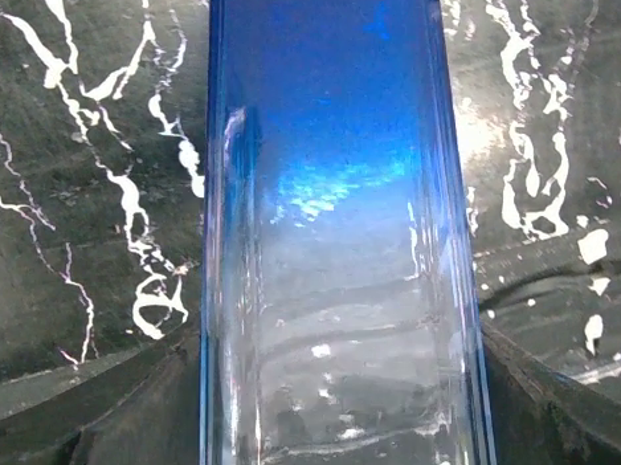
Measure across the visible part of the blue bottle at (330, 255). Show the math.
Actual span: about 5.8 cm
Opposite edges: (205, 255), (469, 255)
Span in pixels = 469 - 205 = 264 px
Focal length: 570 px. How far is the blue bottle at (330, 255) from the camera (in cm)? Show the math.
Depth = focal length * actual span / span in pixels = 570 * 5.8 / 264 = 12.5 cm
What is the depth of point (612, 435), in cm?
7.4
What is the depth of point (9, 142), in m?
0.254
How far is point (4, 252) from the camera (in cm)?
26.9
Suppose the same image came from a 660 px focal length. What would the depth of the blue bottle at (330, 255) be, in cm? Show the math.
Depth = focal length * actual span / span in pixels = 660 * 5.8 / 264 = 14.5 cm
